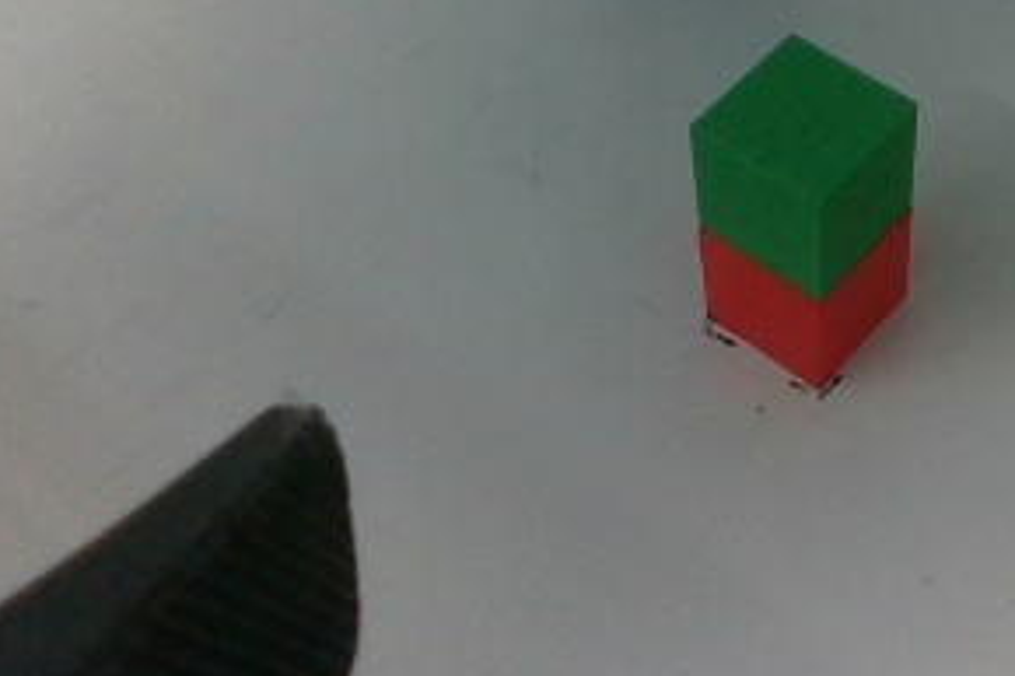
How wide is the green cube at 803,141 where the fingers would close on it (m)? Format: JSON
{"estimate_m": 0.068}
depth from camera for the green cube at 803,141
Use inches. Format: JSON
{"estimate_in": 18.2}
